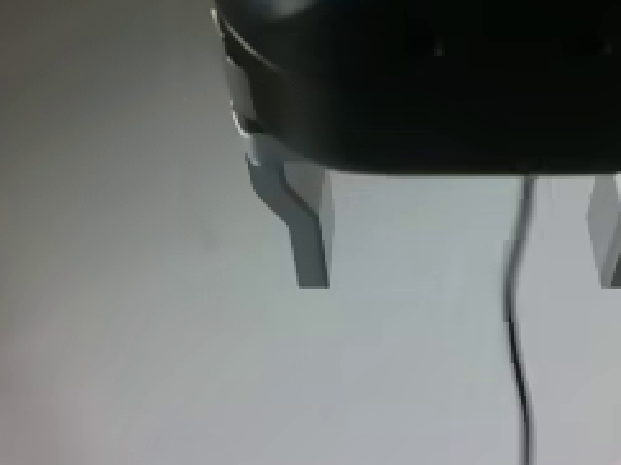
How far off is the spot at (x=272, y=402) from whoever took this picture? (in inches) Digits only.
44.6
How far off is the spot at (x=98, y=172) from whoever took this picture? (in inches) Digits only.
60.1
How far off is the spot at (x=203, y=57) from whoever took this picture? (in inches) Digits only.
66.1
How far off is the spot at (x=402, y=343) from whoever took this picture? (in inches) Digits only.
44.5
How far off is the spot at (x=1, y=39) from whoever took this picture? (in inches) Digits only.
73.9
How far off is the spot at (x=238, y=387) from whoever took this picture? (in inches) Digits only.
45.7
